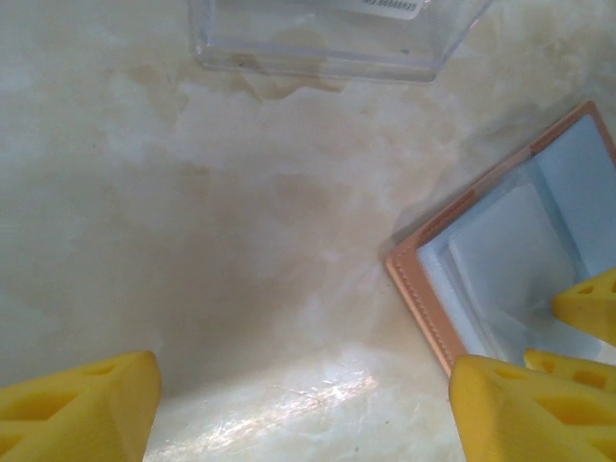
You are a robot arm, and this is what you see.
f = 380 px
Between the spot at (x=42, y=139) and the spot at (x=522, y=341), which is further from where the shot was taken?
The spot at (x=522, y=341).

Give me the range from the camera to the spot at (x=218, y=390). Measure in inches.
5.2 inches.

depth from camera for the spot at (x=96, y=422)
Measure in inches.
2.6 inches.

